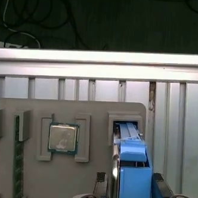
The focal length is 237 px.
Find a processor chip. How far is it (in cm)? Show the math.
Pixel: (62, 138)
Opposite edges: (48, 136), (78, 139)
Size in pixels = √((78 - 48)² + (139 - 136)²) = 30 px
Actual size ≈ 3.7 cm
Depth = focal length × actual size / size in pixels = 237 × 3.7 / 30 = 29.2 cm
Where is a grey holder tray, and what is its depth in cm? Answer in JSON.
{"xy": [95, 109], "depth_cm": 30.4}
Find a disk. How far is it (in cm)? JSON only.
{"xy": [133, 174], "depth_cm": 14.8}
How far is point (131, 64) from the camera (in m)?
0.313
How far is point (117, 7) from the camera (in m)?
1.150
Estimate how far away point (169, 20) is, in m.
1.152
